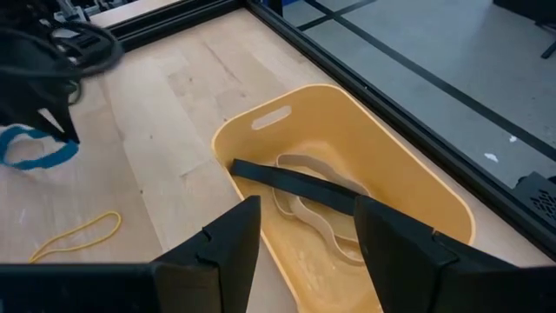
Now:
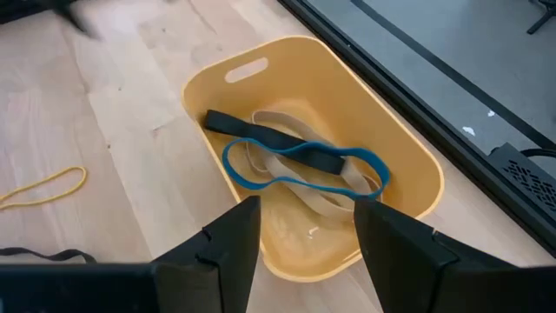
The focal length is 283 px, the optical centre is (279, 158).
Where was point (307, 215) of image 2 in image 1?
[335, 257]
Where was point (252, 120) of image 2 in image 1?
[276, 163]
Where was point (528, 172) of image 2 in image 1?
out of view
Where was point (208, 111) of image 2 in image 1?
[235, 160]
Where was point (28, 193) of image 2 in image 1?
[67, 239]
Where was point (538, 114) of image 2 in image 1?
out of view
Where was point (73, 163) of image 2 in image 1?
[109, 209]
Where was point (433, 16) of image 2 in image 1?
[443, 46]
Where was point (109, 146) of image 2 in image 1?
[141, 191]
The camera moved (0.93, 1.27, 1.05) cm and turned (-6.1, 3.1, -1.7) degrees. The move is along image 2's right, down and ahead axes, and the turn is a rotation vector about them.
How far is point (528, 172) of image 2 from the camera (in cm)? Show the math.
Match in image 1: out of view, so can't triangulate
Estimated depth ≈ 59.3 cm
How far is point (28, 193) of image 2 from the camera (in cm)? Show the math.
Match in image 1: (67, 239)
Lens distortion: small
Without the rotation = (67, 239) rotated by (6.1, -3.1, 1.7) degrees = (46, 203)
Disparity in x = 46 − 28 = 18 px
Pixels from centre = 46 − 279 = -233 px
Depth = (focal length × move right − pixels from centre × move ahead) / disparity = (283 × 0.93 − (-233) × 1.05) / 18 = (263.19 − (-244.65)) / 18 = 507.84 / 18 = 28.2 cm
